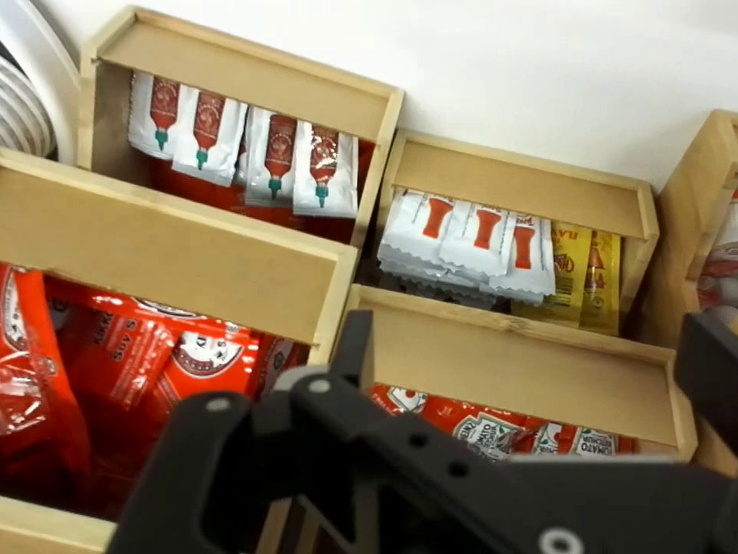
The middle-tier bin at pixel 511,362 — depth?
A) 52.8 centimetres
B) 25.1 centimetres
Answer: B) 25.1 centimetres
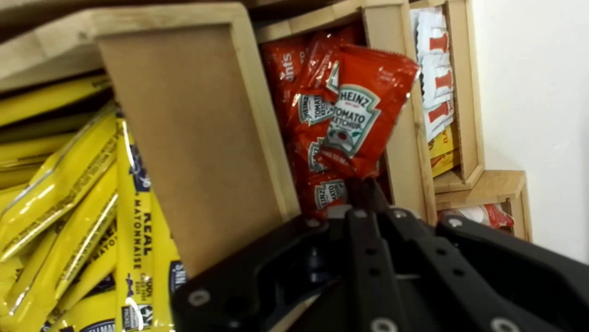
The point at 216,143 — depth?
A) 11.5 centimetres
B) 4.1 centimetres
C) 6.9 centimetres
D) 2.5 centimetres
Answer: A) 11.5 centimetres
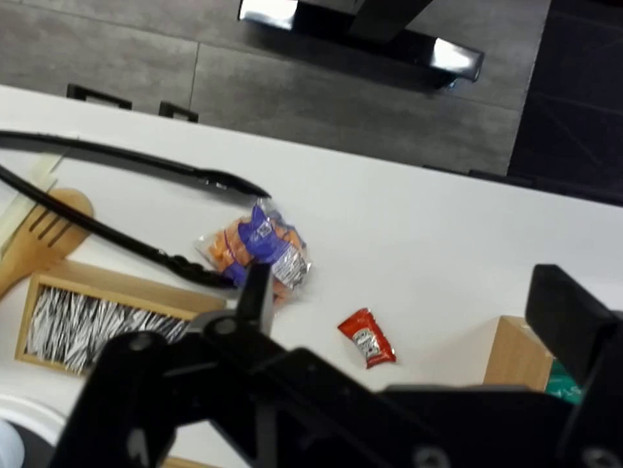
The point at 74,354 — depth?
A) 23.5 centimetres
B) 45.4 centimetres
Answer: B) 45.4 centimetres
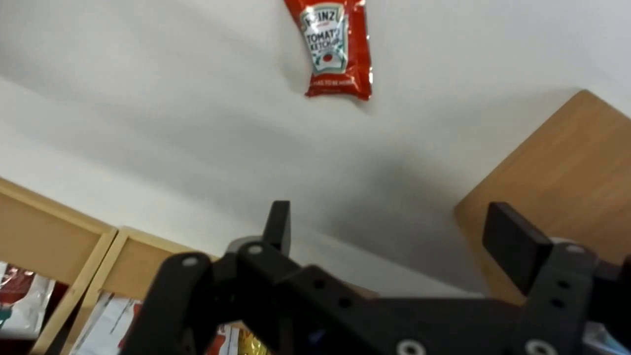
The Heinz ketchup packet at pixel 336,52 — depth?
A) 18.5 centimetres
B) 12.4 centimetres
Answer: A) 18.5 centimetres
